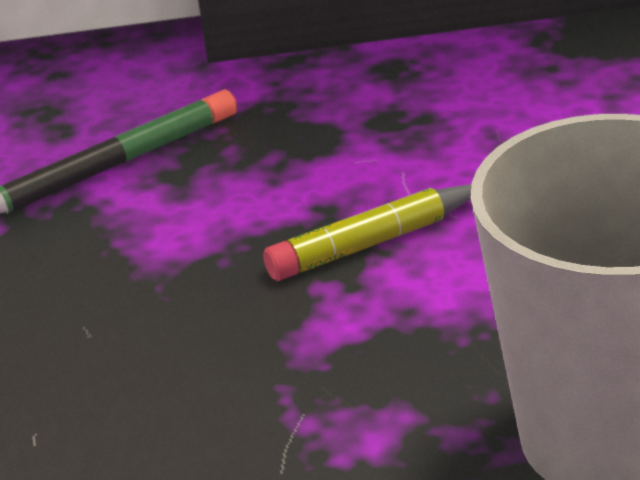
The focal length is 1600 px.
Between pixel <601, 293> and the marker at <362, 231>, the distance is 16.5 cm.
The distance between the lens and the marker at <362, 231> is 54.8 cm.
Going straight from pixel <534, 309> to pixel <269, 13> covers 28.9 cm.
Pixel <534, 309> sits 40.8 cm from the camera.
Of pixel <344, 149> and pixel <610, 349>, the lower depth value goes to pixel <610, 349>.
The camera sees pixel <1, 472> at a depth of 48.1 cm.
